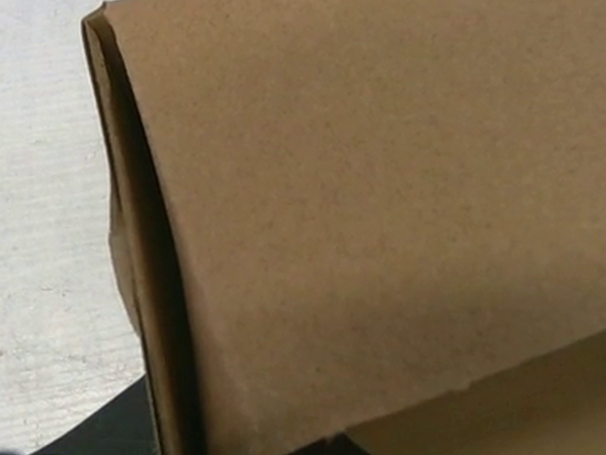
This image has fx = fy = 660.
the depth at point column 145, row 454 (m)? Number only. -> 0.075
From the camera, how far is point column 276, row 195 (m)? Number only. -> 0.086
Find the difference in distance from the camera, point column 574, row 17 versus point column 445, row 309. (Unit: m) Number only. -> 0.021
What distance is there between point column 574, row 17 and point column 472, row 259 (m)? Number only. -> 0.042
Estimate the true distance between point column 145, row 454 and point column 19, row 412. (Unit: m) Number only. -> 0.178
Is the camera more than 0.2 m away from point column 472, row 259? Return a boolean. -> false
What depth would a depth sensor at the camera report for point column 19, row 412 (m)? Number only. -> 0.227
